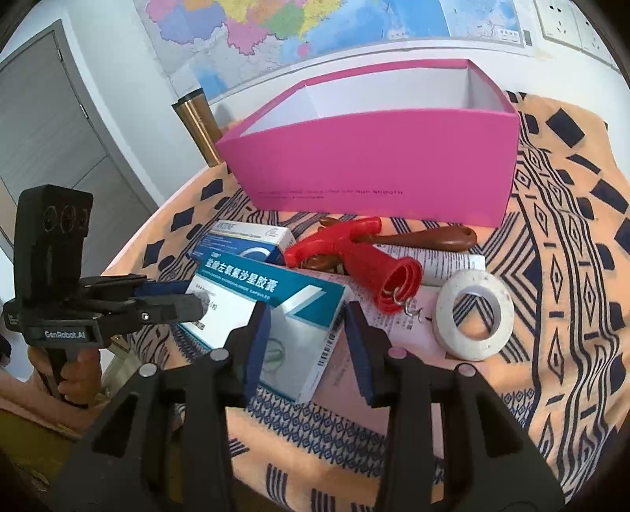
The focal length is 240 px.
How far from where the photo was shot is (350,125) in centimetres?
16.1

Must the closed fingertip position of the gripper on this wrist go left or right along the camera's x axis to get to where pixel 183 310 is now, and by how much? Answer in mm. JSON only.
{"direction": "left", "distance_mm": 81}

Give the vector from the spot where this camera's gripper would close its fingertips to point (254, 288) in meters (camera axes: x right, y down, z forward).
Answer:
(-0.031, -0.013, 0.012)

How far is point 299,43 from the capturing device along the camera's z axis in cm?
34.7

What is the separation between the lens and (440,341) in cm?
12.0

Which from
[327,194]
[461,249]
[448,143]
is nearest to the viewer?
[448,143]

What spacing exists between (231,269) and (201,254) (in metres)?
0.108

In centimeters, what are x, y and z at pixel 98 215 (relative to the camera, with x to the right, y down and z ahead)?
(-115.6, -18.2, 97.8)

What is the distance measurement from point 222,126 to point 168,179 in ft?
2.149

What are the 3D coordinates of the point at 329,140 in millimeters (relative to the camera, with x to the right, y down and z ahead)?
(19, -87, 181)

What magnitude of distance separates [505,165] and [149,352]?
14.11 inches

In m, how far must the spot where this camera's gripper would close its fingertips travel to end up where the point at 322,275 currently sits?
0.049

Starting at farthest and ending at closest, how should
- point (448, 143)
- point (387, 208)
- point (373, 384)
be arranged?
point (387, 208)
point (448, 143)
point (373, 384)

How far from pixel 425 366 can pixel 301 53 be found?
521 mm

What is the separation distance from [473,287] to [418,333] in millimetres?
49

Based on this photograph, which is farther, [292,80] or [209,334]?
[292,80]

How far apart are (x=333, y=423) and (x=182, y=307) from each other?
0.395 feet

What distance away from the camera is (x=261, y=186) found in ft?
0.891

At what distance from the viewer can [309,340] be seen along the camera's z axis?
11.2cm

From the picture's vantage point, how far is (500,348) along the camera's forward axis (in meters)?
0.100

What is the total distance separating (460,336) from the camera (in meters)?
0.115

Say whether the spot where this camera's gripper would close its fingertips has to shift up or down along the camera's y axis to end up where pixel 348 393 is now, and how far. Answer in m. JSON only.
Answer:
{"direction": "down", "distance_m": 0.041}

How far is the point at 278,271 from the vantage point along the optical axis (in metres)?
0.138

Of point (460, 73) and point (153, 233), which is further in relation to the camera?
point (153, 233)

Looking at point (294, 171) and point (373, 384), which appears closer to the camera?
point (373, 384)

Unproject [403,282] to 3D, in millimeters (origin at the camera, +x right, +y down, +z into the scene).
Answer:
(57, 20, 132)

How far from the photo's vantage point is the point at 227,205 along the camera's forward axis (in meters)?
0.357
